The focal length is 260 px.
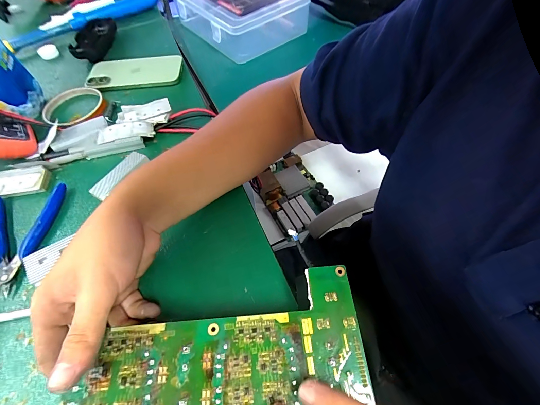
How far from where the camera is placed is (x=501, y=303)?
204 mm

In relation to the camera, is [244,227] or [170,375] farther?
[244,227]

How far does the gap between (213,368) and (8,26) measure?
87.3cm

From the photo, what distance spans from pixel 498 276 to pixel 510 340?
0.071 metres

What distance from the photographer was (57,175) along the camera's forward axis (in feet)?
1.070

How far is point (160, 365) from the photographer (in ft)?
0.572

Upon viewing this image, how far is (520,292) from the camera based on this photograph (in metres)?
0.187

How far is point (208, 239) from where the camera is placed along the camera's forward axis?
10.67 inches

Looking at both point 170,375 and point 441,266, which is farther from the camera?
point 441,266

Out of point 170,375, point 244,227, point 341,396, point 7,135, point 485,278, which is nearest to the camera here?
point 341,396

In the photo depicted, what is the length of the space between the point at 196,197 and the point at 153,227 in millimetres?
48

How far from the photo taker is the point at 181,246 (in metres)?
0.268

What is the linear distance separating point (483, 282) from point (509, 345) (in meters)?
0.066

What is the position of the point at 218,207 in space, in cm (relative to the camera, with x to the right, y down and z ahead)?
(-5.5, 0.5, 28.3)

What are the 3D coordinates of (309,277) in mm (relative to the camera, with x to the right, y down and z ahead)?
(30, 58, 204)

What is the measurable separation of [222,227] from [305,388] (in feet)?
0.537

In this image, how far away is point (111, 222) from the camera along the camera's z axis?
189mm

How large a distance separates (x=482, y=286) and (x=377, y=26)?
9.57 inches

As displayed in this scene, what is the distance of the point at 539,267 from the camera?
6.68 inches

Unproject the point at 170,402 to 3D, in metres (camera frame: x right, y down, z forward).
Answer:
(-0.062, 0.125, 0.165)

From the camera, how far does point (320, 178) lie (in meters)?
1.027

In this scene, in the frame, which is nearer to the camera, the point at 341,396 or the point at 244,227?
the point at 341,396

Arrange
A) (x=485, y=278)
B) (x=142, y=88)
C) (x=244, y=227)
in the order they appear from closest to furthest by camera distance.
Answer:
(x=485, y=278)
(x=244, y=227)
(x=142, y=88)
